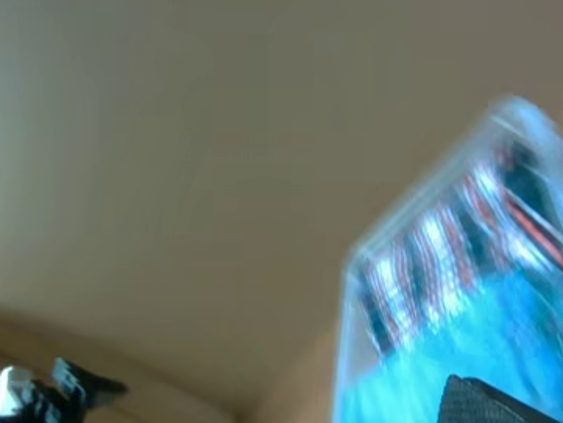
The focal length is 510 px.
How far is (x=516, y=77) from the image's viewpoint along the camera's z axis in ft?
2.08

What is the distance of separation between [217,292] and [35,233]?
0.36m

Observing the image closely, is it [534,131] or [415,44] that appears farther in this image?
[415,44]

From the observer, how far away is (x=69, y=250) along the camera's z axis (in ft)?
2.99

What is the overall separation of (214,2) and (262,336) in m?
0.63

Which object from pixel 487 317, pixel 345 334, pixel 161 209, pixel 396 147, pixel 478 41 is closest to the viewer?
pixel 487 317

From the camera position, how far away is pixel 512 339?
34.0 cm

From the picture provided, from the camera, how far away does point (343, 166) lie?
73.2 centimetres

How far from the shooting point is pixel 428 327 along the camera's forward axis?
423 mm

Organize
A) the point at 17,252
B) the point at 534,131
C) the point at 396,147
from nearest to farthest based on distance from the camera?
1. the point at 534,131
2. the point at 396,147
3. the point at 17,252

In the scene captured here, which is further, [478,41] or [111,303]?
[111,303]

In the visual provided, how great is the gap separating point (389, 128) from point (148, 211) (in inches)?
15.79

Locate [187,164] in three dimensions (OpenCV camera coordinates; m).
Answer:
(-0.144, -0.071, 0.761)

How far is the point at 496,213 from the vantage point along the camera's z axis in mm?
439

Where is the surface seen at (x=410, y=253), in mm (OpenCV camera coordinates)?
(126, 42, 527)

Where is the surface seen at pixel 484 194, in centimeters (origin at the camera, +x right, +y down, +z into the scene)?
(17.0, -1.5, 45.8)

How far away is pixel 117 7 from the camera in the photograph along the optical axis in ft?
2.04

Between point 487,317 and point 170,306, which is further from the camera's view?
point 170,306

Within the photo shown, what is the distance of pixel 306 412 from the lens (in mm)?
867

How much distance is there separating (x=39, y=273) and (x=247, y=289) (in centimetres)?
42.7

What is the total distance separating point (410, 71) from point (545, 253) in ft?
1.07

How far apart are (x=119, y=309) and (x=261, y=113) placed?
0.55 metres

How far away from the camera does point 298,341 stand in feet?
3.25
